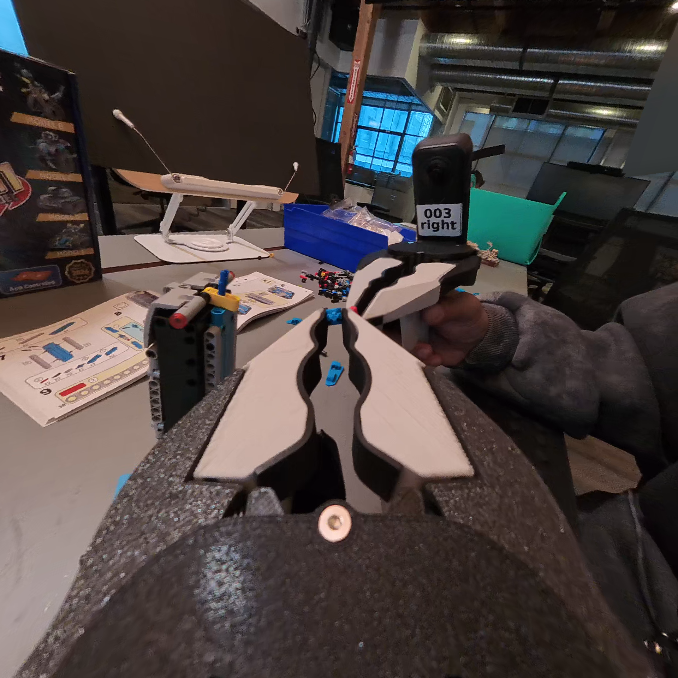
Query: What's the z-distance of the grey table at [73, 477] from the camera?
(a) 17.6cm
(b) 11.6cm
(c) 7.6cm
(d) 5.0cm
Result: a
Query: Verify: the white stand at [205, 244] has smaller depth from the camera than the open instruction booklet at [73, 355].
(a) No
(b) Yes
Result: a
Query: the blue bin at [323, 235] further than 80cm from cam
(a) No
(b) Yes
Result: a
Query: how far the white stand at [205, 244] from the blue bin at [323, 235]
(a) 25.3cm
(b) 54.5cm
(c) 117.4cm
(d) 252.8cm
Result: a
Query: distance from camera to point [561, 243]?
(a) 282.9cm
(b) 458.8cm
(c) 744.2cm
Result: a
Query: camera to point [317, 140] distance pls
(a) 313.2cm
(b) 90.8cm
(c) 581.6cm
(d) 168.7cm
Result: d
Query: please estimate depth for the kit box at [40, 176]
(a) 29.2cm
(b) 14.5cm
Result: a
